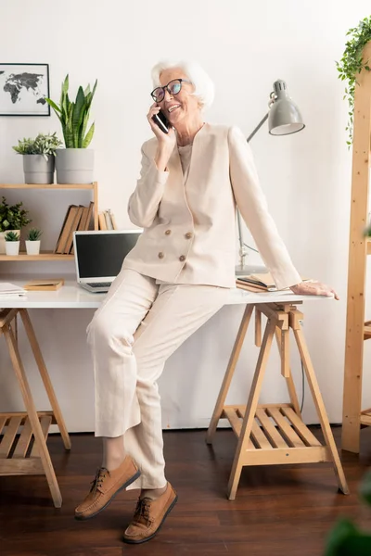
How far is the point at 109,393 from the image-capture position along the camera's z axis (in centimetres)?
199

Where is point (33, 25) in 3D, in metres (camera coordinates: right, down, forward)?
(-0.68, -1.13, 2.77)

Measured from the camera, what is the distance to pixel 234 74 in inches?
113

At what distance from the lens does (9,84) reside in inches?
110

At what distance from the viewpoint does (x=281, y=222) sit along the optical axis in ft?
9.76

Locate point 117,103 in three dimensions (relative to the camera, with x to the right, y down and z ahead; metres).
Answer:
(-0.31, -0.80, 2.84)

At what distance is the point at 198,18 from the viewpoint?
2818mm

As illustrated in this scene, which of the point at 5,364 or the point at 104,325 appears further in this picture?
the point at 5,364

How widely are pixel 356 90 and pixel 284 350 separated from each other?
3.81 ft

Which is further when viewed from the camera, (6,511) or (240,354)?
(240,354)

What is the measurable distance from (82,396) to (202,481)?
0.81 meters

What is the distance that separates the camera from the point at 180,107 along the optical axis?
87.7 inches

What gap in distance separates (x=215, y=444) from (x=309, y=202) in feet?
4.01

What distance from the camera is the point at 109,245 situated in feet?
8.81

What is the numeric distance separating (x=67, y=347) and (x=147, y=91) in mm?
1255

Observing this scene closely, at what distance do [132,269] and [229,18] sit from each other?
1.35 meters

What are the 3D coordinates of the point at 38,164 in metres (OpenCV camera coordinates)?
(-0.63, -0.48, 2.65)

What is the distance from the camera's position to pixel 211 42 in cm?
284

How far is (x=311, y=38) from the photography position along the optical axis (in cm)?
288

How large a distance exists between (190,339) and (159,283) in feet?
2.68
